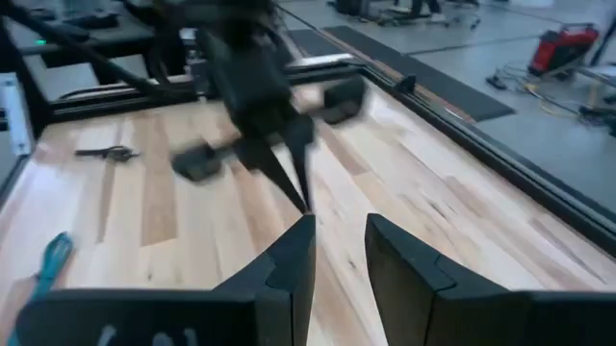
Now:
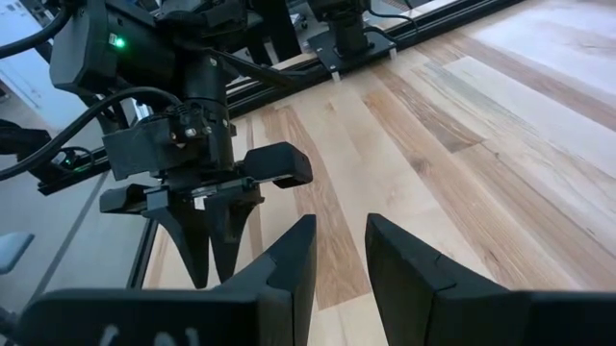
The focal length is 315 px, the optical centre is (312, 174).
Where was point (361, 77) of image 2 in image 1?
[221, 105]
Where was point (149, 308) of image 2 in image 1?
on the gripper
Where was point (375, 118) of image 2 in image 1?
[220, 136]
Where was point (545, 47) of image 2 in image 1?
hidden
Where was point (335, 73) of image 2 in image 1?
[202, 97]
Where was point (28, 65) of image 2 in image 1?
out of view
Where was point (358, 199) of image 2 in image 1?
[188, 187]
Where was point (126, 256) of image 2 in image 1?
out of view
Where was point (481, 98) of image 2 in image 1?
hidden
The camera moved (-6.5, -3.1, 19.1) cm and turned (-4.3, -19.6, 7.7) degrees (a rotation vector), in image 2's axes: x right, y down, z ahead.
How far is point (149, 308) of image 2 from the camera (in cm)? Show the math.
Match in image 1: it moves with the camera, so can't triangulate
Depth ≈ 3.4 cm
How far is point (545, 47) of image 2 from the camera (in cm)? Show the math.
Match in image 1: hidden, so can't triangulate
Depth ≈ 43.2 cm
